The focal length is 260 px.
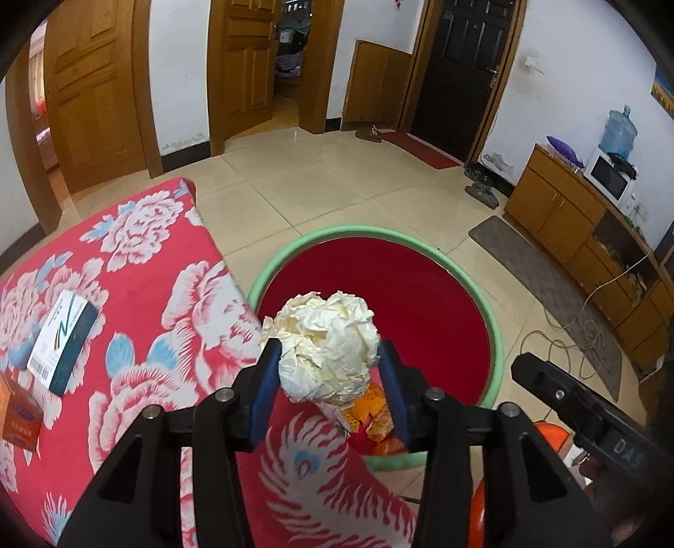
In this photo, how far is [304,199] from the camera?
1.255m

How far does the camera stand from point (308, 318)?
0.112 m

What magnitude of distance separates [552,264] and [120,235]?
1.951m

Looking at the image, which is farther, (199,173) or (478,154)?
(478,154)

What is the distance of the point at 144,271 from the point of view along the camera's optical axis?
0.193 m

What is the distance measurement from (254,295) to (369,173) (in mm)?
1519

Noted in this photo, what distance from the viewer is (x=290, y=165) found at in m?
1.492

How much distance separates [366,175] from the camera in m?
1.515

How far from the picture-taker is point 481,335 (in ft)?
0.743

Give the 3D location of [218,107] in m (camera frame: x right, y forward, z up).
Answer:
(-0.738, 1.274, 1.098)

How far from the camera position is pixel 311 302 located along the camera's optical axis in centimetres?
12.3

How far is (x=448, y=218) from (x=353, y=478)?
4.760 ft

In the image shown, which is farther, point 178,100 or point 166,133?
point 166,133

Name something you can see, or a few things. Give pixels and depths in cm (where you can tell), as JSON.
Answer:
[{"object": "red floral cloth", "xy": [139, 270], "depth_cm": 19.2}, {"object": "crumpled cream paper ball", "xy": [327, 344], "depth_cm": 10.5}, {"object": "orange box", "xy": [19, 415]}]

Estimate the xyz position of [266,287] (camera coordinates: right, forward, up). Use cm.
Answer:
(-6.4, 23.8, -0.8)

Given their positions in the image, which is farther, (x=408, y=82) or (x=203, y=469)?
(x=408, y=82)

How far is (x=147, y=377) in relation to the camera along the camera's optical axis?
13.5 cm

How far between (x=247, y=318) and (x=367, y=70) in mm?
2359
